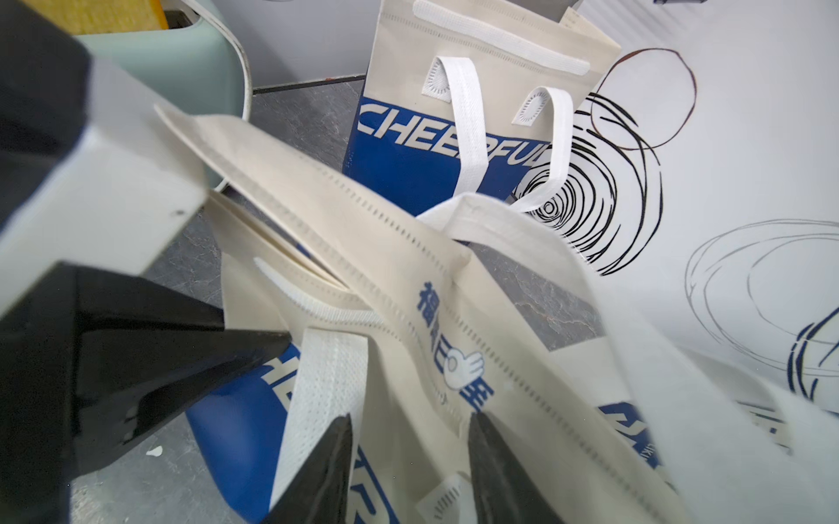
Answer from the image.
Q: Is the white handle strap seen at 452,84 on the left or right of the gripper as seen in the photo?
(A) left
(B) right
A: (B) right
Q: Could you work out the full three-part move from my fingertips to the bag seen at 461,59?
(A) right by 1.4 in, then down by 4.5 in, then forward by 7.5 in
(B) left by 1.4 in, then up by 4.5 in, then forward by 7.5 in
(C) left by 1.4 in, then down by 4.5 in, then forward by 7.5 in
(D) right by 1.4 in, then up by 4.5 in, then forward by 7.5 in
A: (D) right by 1.4 in, then up by 4.5 in, then forward by 7.5 in
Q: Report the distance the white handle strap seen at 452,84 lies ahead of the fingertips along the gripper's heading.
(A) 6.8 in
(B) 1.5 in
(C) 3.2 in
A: (A) 6.8 in
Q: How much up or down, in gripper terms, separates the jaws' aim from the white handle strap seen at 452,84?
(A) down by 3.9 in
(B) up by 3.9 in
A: (B) up by 3.9 in
